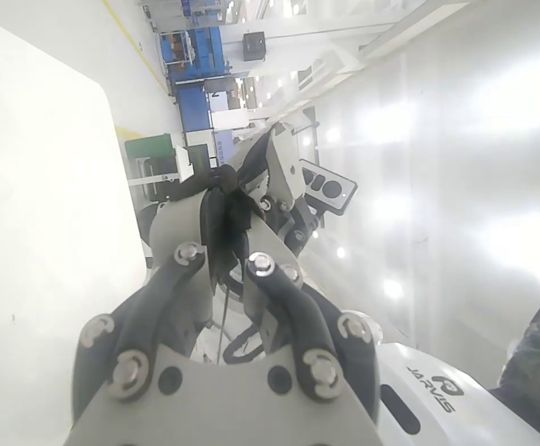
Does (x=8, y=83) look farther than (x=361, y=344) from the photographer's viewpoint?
Yes

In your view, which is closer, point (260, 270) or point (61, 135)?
point (260, 270)

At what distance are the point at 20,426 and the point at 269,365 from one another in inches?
16.34

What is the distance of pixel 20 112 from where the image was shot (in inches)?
12.43

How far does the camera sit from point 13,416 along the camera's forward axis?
10.72 inches

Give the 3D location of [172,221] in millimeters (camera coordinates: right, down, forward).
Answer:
(-44, -1, 109)

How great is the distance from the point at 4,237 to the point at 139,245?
510 mm

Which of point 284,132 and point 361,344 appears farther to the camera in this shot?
point 284,132

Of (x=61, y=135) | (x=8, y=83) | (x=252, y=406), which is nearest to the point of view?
(x=252, y=406)

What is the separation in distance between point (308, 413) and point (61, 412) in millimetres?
478

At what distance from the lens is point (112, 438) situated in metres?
0.049

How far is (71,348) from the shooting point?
0.385 metres

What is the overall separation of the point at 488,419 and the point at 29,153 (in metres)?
0.736

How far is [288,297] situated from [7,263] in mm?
388

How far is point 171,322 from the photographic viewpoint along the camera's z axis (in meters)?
0.076

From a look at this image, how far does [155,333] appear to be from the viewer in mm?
66

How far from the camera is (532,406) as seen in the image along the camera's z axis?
0.473 m

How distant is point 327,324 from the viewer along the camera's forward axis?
80mm

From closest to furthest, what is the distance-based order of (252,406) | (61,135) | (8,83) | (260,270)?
(252,406) → (260,270) → (8,83) → (61,135)

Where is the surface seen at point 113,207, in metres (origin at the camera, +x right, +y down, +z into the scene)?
(-0.414, -0.043, 0.610)

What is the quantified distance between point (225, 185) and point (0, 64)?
17.54 inches

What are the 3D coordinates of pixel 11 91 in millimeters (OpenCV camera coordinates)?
(-379, -193, 302)

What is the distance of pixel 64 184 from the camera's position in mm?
411
